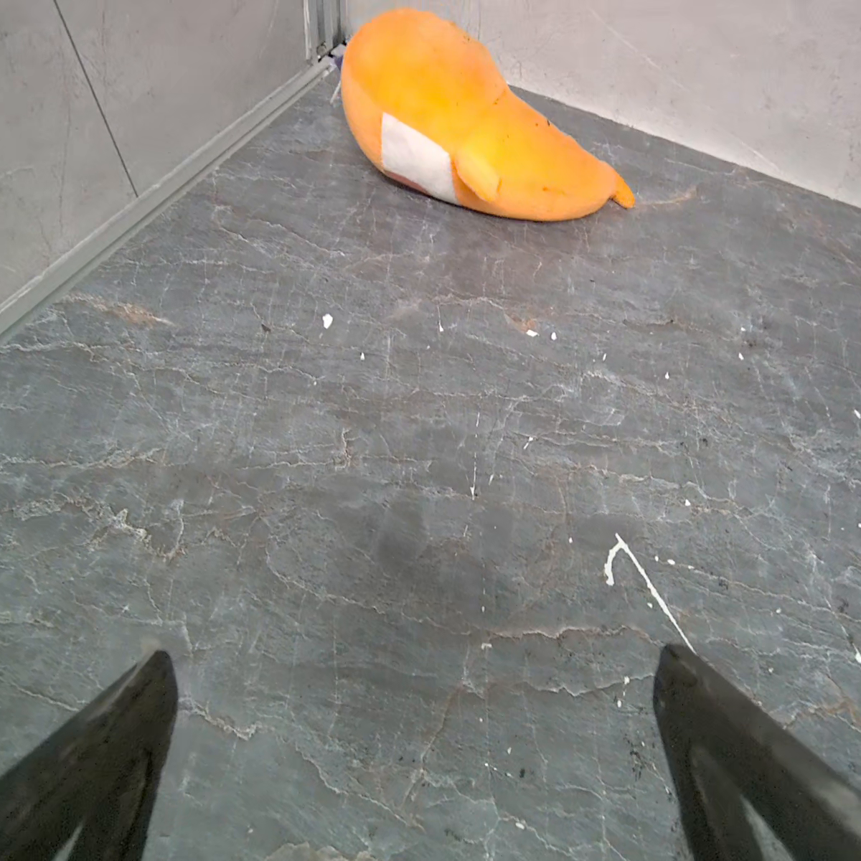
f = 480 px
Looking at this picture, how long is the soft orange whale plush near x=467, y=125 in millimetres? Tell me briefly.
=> About 175 mm, I think.
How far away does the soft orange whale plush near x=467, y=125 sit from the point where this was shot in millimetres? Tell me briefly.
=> About 311 mm from the camera.
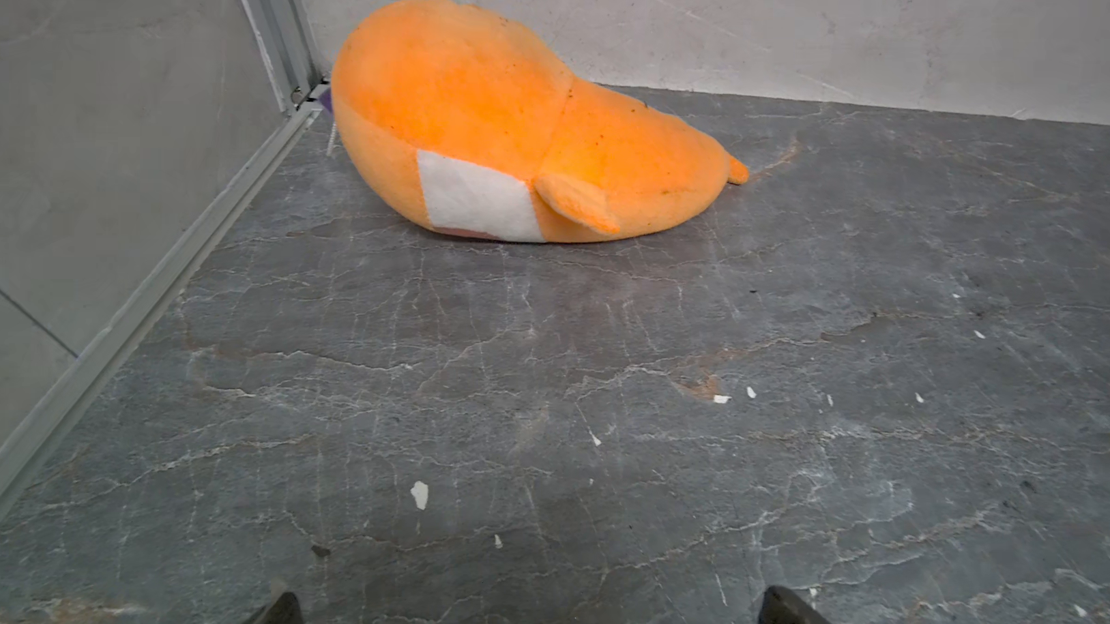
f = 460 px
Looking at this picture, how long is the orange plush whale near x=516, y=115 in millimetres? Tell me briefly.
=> About 164 mm, I think.
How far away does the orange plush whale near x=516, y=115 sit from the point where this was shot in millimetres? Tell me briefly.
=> About 196 mm from the camera.
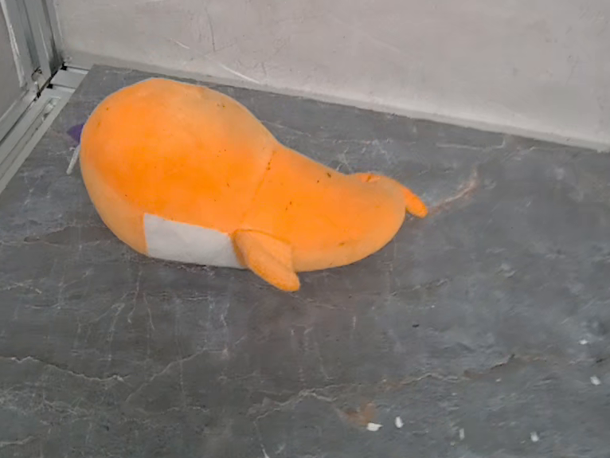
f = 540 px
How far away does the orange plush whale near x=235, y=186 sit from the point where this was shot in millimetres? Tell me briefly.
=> About 297 mm from the camera.
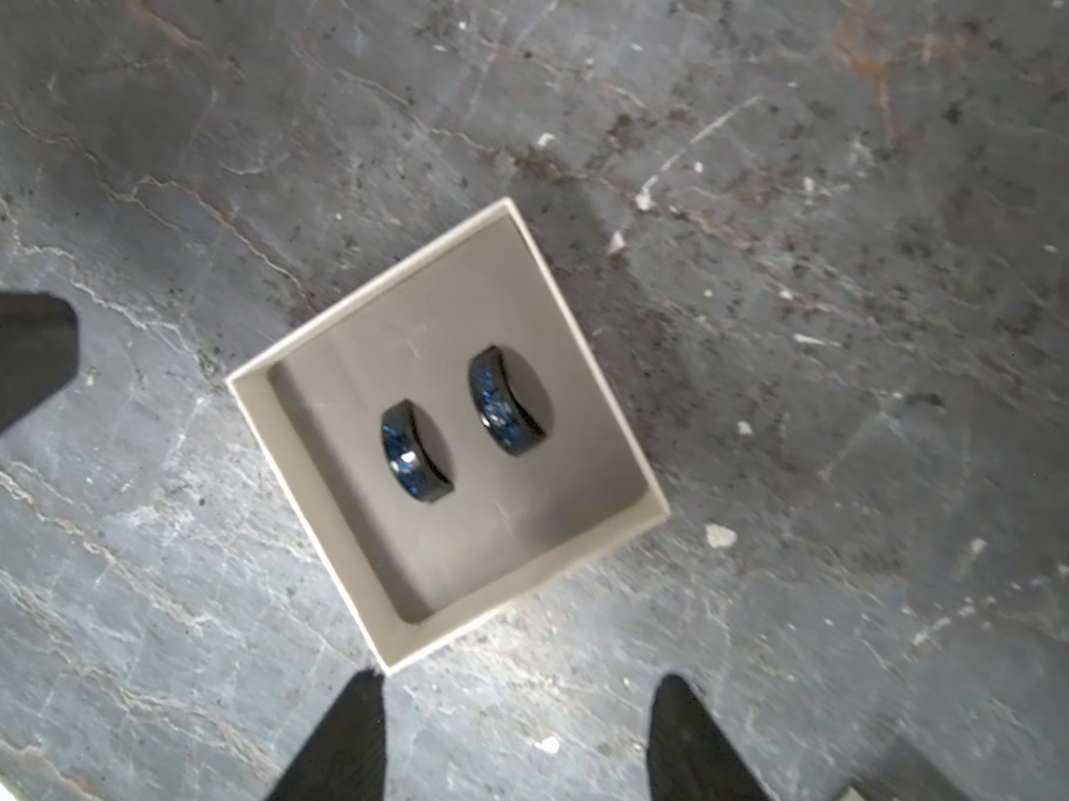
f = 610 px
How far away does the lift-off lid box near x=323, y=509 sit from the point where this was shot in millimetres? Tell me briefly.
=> About 159 mm from the camera.
